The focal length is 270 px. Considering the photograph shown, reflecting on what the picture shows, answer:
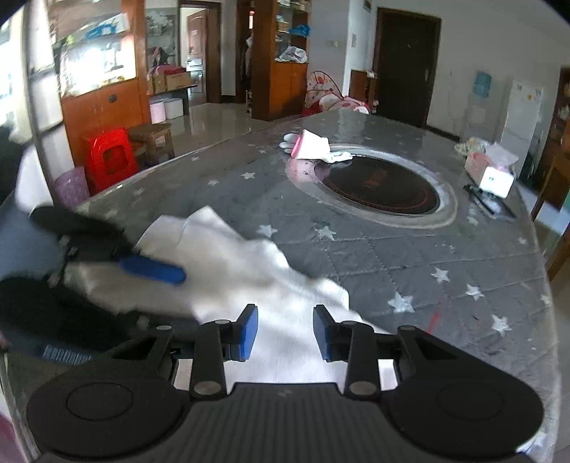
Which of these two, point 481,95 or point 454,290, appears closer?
point 454,290

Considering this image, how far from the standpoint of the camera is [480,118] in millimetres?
2794

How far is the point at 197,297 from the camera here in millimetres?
199

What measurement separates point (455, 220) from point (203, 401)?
16.58 inches

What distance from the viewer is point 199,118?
11.245ft

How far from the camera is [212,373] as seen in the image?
2.42 inches

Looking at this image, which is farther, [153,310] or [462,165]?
[462,165]

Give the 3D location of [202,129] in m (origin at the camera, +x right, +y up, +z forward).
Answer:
(-1.024, 1.464, 2.975)

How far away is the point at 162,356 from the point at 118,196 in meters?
0.398

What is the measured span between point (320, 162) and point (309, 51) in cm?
372.1

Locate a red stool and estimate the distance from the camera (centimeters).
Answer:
(110, 157), 144.7 centimeters

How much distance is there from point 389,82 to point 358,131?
4.003 meters

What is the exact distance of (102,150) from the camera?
1.366m

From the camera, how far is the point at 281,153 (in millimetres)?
499

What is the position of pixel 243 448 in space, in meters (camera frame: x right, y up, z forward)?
(-0.007, -0.036, 0.037)

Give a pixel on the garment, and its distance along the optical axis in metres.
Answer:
(228, 256), 0.237 metres

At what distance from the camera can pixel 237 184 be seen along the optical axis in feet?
1.291

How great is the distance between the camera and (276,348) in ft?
0.563

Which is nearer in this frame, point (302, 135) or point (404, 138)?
point (302, 135)
